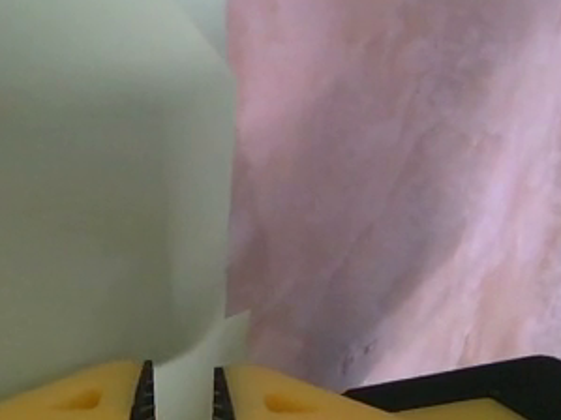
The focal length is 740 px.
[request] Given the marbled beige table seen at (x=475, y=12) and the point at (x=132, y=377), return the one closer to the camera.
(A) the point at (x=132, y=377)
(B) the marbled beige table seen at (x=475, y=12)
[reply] A
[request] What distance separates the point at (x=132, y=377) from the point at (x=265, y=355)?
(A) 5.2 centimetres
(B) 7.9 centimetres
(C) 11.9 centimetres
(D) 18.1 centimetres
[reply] A
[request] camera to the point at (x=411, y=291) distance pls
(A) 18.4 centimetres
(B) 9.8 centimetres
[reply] A
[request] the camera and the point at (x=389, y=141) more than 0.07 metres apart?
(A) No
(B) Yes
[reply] B
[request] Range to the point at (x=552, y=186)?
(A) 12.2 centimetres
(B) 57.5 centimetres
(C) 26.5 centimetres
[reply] C
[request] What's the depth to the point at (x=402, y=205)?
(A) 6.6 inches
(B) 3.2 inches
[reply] A
